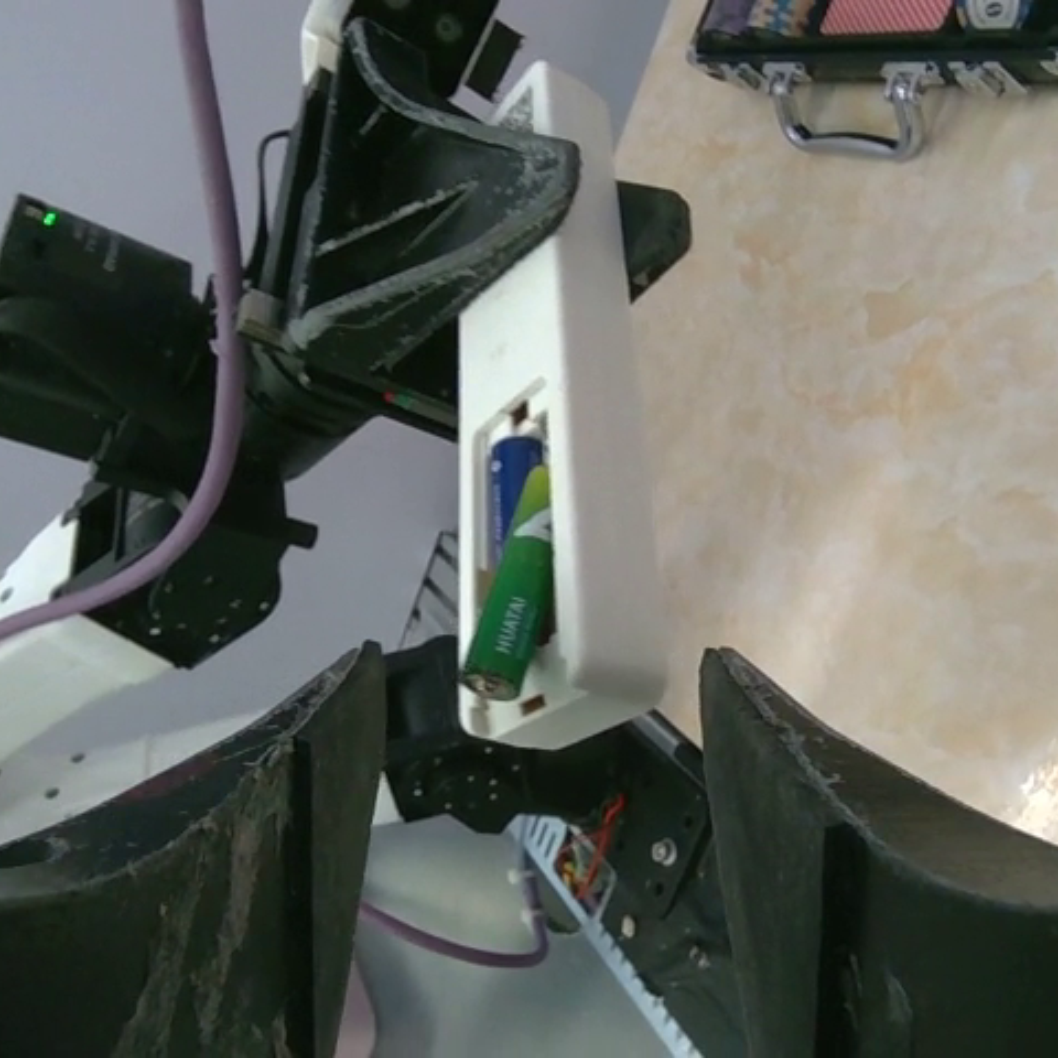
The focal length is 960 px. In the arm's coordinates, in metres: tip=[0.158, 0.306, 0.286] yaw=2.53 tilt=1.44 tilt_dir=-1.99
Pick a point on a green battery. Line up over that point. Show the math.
Green battery: at (505, 640)
Going straight down, the gripper lands at: (554, 669)
Error right in the image: about -0.005 m
Error up in the image: about 0.005 m
Image right, in the arm's axes = (cos(yaw), sin(yaw)) = (cos(2.53), sin(2.53)) = (-0.819, 0.574)
Image up, in the arm's axes = (-sin(yaw), cos(yaw)) = (-0.574, -0.819)
Move = error right * image right + error up * image up = -0.005 * (-0.819, 0.574) + 0.005 * (-0.574, -0.819) = (0.001, -0.007) m
Target = tip + move = (0.158, 0.306) + (0.001, -0.007) = (0.159, 0.299) m
Distance to move = sqrt(0.001^2 + (-0.007)^2) = 0.007 m
Lined up already (within 0.02 m)? 0.007 < 0.02, so yes
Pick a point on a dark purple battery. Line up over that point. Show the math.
Dark purple battery: at (516, 452)
Going straight down, the gripper lands at: (554, 669)
Error right in the image: about -0.012 m
Error up in the image: about 0.045 m
Image right, in the arm's axes = (cos(yaw), sin(yaw)) = (cos(2.53), sin(2.53)) = (-0.819, 0.574)
Image up, in the arm's axes = (-sin(yaw), cos(yaw)) = (-0.574, -0.819)
Move = error right * image right + error up * image up = -0.012 * (-0.819, 0.574) + 0.045 * (-0.574, -0.819) = (-0.016, -0.044) m
Target = tip + move = (0.158, 0.306) + (-0.016, -0.044) = (0.142, 0.262) m
Distance to move = sqrt((-0.016)^2 + (-0.044)^2) = 0.047 m
Lined up already (within 0.02 m)? 0.047 >= 0.02, so no
